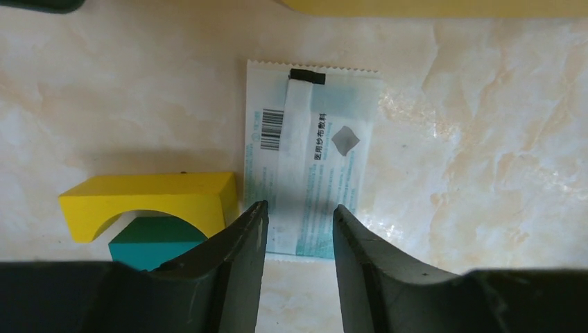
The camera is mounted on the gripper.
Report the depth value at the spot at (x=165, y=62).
13.4 centimetres
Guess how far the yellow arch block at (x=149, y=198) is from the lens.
13.2 centimetres
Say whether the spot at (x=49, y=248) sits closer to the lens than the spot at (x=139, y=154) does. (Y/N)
N
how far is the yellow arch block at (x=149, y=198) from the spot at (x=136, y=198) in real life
0.6 centimetres
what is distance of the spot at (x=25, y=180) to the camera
16.0 centimetres
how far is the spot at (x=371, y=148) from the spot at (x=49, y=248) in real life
19.5 centimetres
